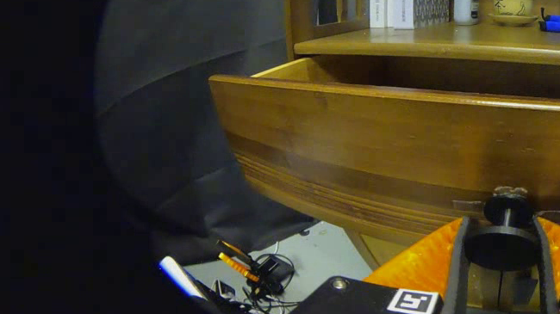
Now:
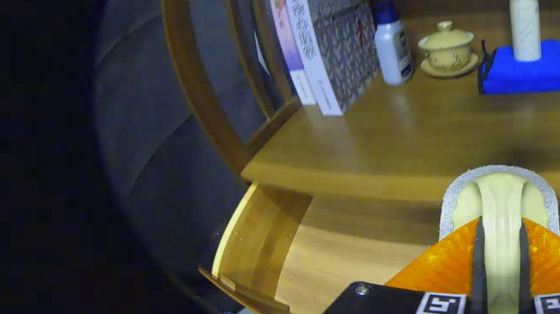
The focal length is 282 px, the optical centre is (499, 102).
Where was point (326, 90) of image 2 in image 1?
[406, 3]
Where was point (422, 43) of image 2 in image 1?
out of view
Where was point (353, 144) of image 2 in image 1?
[423, 36]
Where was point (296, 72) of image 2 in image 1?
out of view
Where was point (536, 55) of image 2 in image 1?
out of view
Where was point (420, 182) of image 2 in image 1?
[491, 47]
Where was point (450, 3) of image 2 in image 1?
out of view
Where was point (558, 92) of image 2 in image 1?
out of view
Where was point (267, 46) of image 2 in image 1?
out of view
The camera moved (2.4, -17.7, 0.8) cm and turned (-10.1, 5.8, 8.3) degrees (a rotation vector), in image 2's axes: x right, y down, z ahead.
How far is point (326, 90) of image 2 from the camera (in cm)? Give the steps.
In image 1: (406, 3)
Lens distortion: too large to triangulate
Depth ≈ 30.6 cm
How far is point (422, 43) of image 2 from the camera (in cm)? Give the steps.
In image 1: out of view, so can't triangulate
Depth ≈ 39.3 cm
